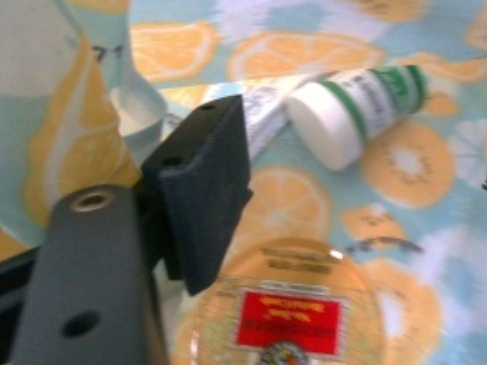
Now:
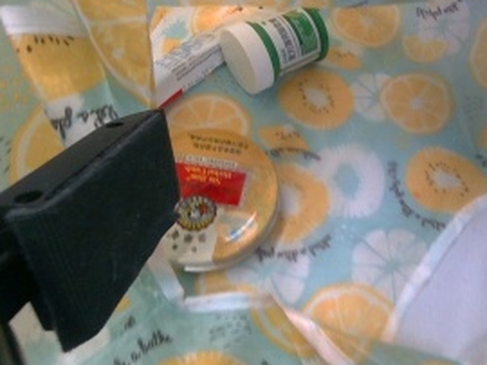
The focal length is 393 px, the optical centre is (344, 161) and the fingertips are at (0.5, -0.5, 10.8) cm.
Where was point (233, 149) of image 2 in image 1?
[319, 266]
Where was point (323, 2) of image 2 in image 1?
[430, 61]
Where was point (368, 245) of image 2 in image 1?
out of view
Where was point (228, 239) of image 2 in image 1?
out of view
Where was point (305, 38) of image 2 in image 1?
[401, 99]
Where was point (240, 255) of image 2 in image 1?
out of view
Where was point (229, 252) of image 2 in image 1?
out of view
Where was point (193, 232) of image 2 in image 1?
out of view
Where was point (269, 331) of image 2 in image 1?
out of view
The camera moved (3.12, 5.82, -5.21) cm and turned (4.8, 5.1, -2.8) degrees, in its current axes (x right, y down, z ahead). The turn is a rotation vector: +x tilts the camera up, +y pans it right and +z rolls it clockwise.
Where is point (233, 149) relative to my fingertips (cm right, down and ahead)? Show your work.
Same point in image 1: (319, 266)
Lens distortion: small
Corrected for the turn = (319, 266) rotated by (-4.8, -5.1, 2.8) degrees = (276, 301)
Parallax in y = 301 - 149 = 152 px
Pixels from centre = 301 - 161 = 140 px
Depth = (focal length * move down - pixels from centre * move ahead) / parallax = (393 * 5.82 - 140 * (-5.21)) / 152 = (2287.26 - (-729.4)) / 152 = 3016.66 / 152 = 19.8 cm
Right of the camera = (x - centre x) * depth / focal length = (233 - 344) * 19.8 / 393 = -5.6 cm
Down from the camera = (y - centre y) * depth / focal length = (149 - 161) * 19.8 / 393 = -0.6 cm
Offset = (right, down, depth) - fingertips = (-5.6, -0.6, 19.8) - (0.5, -0.5, 10.8) = (-6.1, -0.1, 9.0) cm
Is that point where the fingertips would close? no
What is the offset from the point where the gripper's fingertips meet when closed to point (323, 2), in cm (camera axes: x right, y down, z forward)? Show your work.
Same point in image 1: (430, 61)
Lens distortion: small
Corrected for the turn = (430, 61) rotated by (-4.8, -5.1, 2.8) degrees = (397, 100)
Parallax in y = 100 - 2 = 98 px
Pixels from centre = 100 - 161 = -61 px
Depth = (focal length * move down - pixels from centre * move ahead) / parallax = (393 * 5.82 - (-61) * (-5.21)) / 98 = (2287.26 - 317.81) / 98 = 1969.45 / 98 = 20.1 cm
Right of the camera = (x - centre x) * depth / focal length = (323 - 344) * 20.1 / 393 = -1.1 cm
Down from the camera = (y - centre y) * depth / focal length = (2 - 161) * 20.1 / 393 = -8.1 cm
Offset = (right, down, depth) - fingertips = (-1.1, -8.1, 20.1) - (0.5, -0.5, 10.8) = (-1.6, -7.6, 9.3) cm
Is that point where the fingertips would close? no
